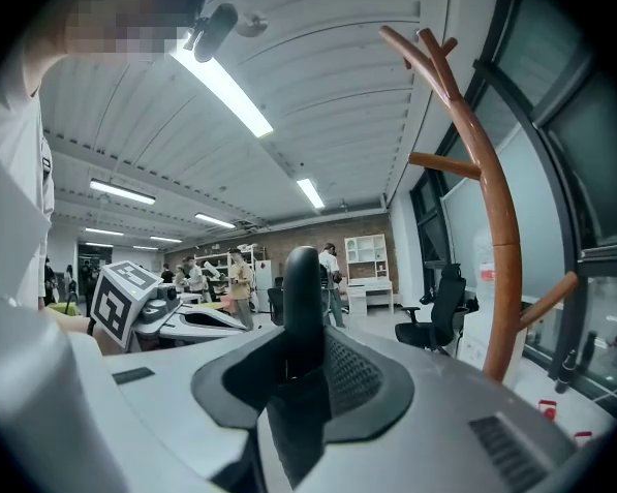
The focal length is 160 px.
> Compute the depth of the spot at pixel (x=187, y=241) in camera coordinates. [feet] Round it. Digits only.
17
> What's the camera-distance offset of the spot at pixel (x=267, y=312) beyond the spot at pixel (x=215, y=191), in feet? Round it. Digits only.
4
> What's the depth to the spot at pixel (x=418, y=131), in feet? Round it. Digits only.
5
> Not the pixel distance, the real one: how far is the spot at pixel (x=319, y=192) from the spot at pixel (x=215, y=191), in feet? Round it. Digits only.
8
> I want to know how far the spot at pixel (x=319, y=192) is from the camera. [feet] Round it. Digits only.
12
> Taking depth into account, what's the distance between the spot at pixel (x=258, y=243) and the spot at pixel (x=301, y=183), in feet? Round it. Digits only.
11
